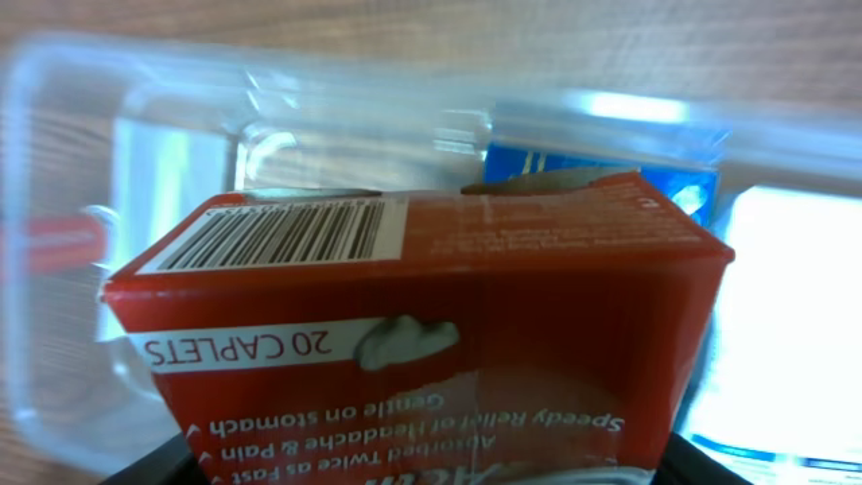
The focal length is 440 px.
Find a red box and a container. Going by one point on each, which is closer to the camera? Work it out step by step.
Red box: pixel (418, 337), depth ≈ 5.1 cm
Container: pixel (154, 125), depth ≈ 23.4 cm
Depths: 5.1 < 23.4
Closer: red box
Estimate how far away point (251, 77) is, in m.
0.22
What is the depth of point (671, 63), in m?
0.18
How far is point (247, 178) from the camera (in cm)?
22.7
